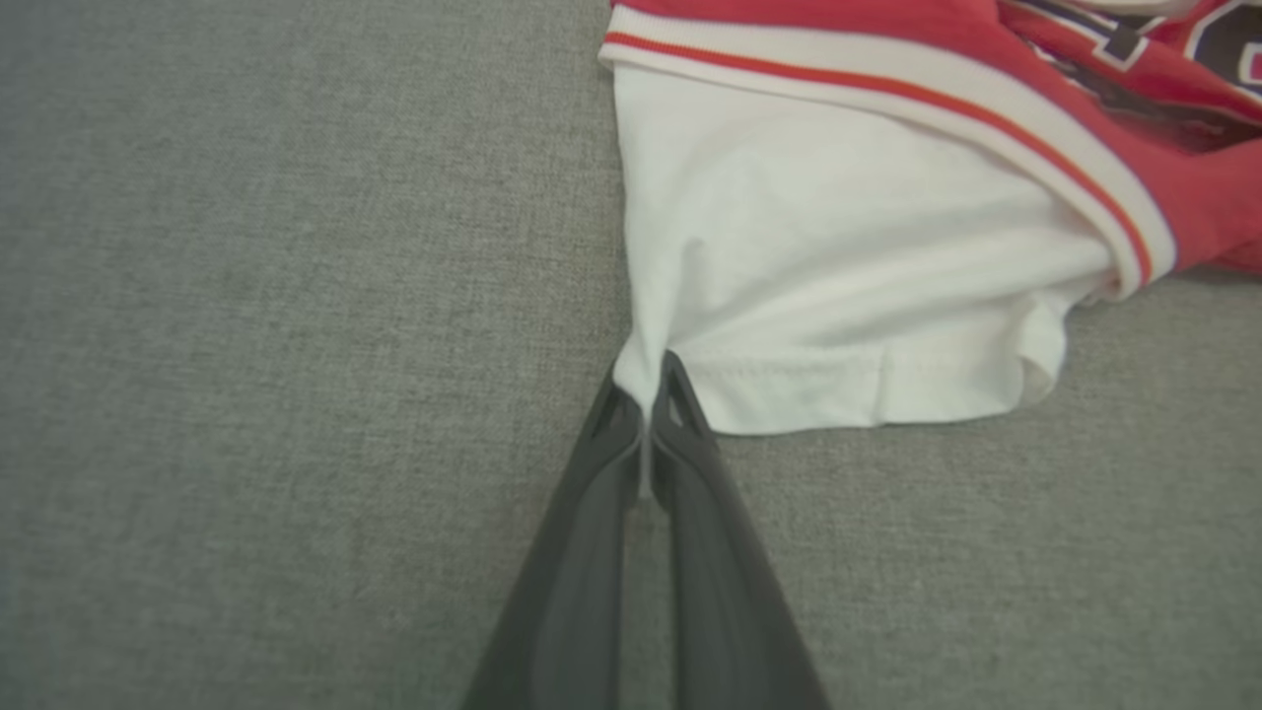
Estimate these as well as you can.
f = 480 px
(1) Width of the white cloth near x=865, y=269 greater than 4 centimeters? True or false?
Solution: true
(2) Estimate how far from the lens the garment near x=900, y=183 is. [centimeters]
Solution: about 10.6 centimeters
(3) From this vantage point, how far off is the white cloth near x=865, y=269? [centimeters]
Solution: about 10.5 centimeters
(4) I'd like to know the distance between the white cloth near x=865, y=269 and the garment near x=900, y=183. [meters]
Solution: about 0.021 meters
